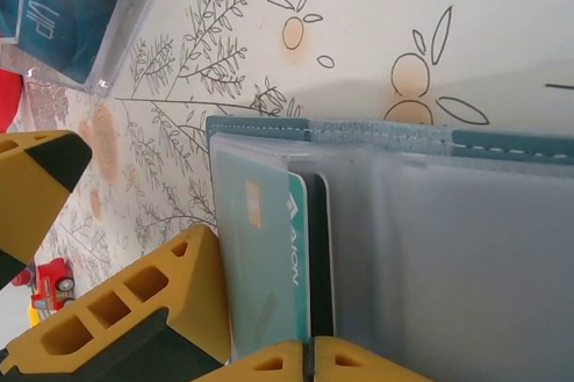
Along the gripper's pointing direction, how far is the fingertip plane from the teal card at (x=265, y=256)? Reply in plain English. Answer: Something like 2.5 cm.
from the fingertips, is the card holder at (x=515, y=302) under 3 cm away
True or false? Answer: False
Gripper-to-teal card at (x=265, y=256) alignment offset, please. Reply in plain English. Answer: Translate 1.1 cm left and 1.0 cm up.
